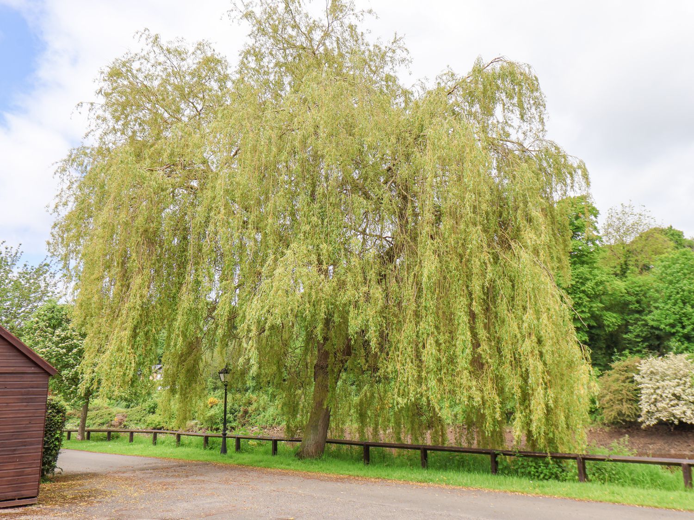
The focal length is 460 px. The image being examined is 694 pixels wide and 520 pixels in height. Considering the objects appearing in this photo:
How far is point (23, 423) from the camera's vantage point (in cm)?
805

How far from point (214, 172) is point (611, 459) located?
10.5 meters

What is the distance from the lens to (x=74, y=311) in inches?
396

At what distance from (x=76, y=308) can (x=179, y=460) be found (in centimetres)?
731

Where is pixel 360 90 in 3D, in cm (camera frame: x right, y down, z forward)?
(32, -405, 1091)

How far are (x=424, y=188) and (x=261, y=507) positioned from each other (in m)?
6.78

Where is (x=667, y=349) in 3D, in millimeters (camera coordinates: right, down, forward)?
(15250, 4244, 21672)

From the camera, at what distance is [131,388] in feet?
34.2

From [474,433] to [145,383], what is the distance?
7958 millimetres

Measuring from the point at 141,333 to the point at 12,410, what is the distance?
2643 millimetres

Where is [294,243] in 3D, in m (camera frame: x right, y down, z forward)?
(-1.11, -0.34, 9.69)

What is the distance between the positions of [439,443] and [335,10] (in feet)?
40.5

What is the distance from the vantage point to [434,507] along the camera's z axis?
23.8 ft

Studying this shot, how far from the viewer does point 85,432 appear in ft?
75.9

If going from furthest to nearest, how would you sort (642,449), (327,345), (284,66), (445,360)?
(642,449)
(284,66)
(327,345)
(445,360)

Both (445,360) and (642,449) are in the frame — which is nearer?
(445,360)

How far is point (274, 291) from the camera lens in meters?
9.01

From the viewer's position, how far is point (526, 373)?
30.0 feet

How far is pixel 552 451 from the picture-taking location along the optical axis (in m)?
9.63

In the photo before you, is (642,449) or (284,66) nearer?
(284,66)

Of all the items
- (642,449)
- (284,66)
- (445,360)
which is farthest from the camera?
(642,449)

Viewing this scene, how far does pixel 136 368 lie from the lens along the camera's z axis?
32.9 ft
